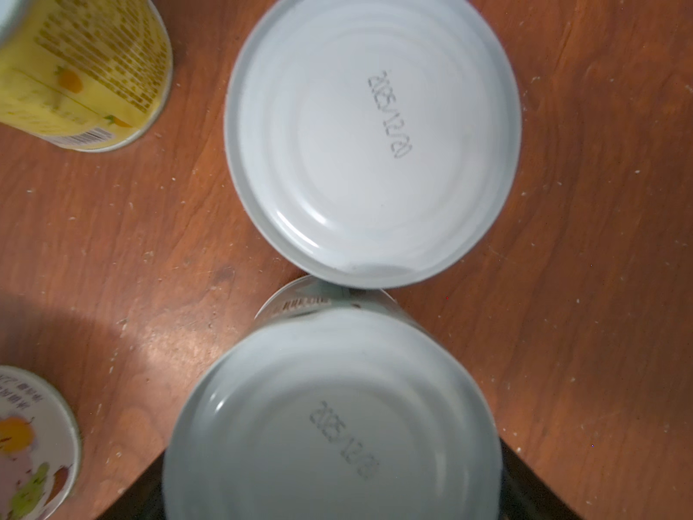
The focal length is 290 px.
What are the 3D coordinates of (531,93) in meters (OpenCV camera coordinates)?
(0.086, -0.073, 0.139)

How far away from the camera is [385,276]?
78 millimetres

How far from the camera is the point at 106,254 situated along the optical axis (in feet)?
0.428

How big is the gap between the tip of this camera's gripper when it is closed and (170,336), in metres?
0.089

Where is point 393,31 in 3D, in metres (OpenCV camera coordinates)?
(0.012, -0.054, 0.073)

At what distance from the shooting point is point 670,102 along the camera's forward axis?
0.471ft

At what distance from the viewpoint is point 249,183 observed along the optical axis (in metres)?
0.073

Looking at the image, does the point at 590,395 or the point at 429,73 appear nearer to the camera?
the point at 429,73

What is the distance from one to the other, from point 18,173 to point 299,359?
0.536ft

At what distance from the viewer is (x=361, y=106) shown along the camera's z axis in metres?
0.075

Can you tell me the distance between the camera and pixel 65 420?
0.130 m

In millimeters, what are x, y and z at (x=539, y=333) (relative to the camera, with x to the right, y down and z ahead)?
(94, 33, 147)

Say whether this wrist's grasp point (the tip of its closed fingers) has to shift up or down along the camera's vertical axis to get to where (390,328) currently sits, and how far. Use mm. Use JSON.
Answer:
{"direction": "up", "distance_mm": 35}

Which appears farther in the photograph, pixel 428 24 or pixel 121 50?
pixel 121 50

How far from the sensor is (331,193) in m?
0.075

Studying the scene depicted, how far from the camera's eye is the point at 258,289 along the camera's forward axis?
136mm

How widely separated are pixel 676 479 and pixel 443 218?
0.649 ft

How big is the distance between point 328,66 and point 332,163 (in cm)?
2.2

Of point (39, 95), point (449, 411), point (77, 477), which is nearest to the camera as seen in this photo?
point (449, 411)

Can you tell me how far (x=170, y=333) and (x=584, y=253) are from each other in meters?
0.201

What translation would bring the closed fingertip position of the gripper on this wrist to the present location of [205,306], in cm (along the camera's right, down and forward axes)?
(-6.1, -2.8, 4.0)

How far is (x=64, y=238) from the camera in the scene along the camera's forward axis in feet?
0.422

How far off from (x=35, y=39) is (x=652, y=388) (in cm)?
27.4

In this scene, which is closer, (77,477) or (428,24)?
(428,24)

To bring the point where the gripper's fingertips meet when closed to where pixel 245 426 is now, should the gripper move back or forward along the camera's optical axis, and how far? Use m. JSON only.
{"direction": "back", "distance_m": 0.032}

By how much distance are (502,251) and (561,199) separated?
36 millimetres

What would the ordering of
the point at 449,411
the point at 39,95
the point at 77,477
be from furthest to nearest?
the point at 77,477 > the point at 39,95 > the point at 449,411
